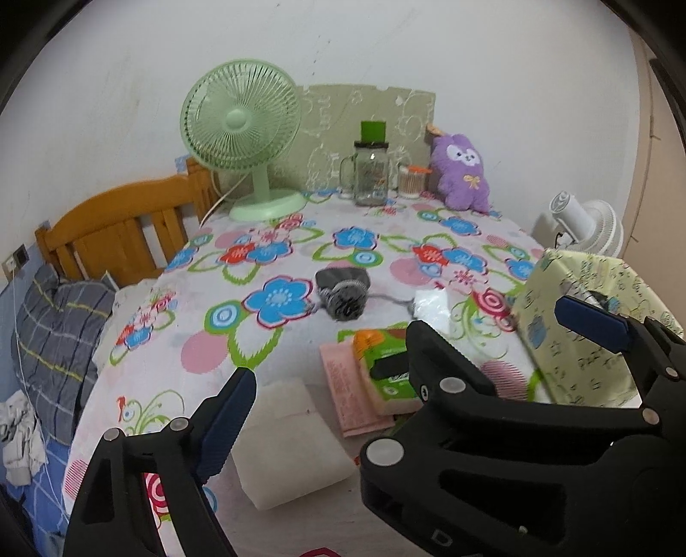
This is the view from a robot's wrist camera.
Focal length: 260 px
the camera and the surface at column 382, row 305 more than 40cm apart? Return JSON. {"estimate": false}
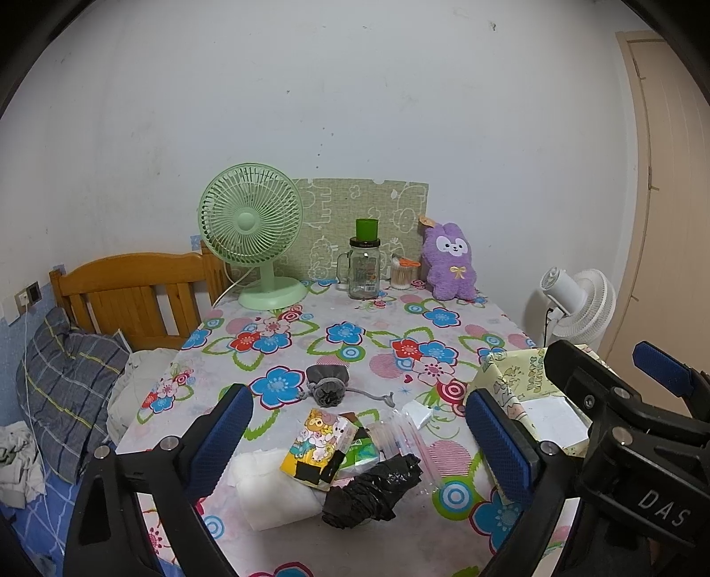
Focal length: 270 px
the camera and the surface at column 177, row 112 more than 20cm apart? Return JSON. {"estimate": true}
